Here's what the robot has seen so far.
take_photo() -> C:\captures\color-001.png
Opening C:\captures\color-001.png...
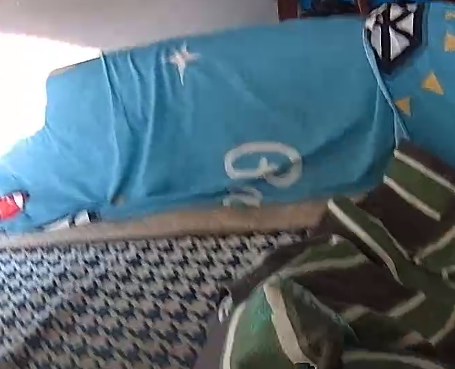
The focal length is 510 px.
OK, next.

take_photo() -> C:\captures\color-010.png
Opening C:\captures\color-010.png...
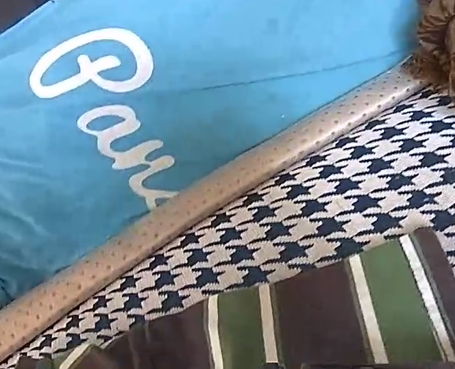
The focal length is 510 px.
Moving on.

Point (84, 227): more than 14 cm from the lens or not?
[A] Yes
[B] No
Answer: A
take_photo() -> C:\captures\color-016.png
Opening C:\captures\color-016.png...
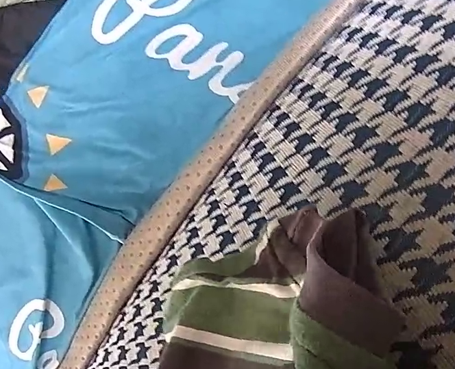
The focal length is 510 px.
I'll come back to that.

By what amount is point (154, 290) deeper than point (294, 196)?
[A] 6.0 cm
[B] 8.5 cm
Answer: B
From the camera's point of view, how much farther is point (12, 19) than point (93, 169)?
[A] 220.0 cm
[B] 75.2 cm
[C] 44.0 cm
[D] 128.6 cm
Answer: B
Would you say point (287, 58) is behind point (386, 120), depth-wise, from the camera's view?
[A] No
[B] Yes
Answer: B
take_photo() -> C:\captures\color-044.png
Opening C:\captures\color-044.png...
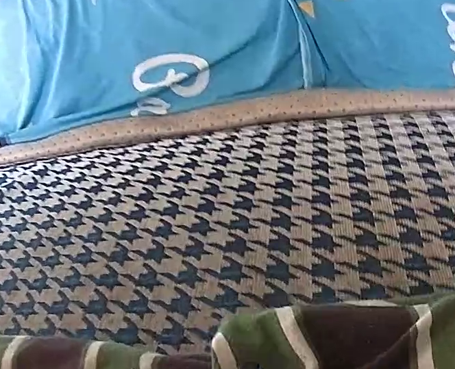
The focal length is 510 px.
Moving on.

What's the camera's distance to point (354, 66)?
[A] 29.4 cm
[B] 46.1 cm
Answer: B
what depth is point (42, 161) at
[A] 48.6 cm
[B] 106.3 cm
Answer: A
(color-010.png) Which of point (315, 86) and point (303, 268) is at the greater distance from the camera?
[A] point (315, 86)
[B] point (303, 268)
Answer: A
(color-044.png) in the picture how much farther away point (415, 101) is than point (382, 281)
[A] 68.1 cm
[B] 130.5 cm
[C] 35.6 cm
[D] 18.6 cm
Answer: D
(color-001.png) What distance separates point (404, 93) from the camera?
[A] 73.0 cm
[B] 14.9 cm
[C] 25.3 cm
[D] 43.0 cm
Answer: D
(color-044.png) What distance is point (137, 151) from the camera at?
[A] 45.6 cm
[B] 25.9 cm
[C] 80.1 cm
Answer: A
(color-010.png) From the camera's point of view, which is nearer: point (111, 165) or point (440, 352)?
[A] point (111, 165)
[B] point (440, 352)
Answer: B
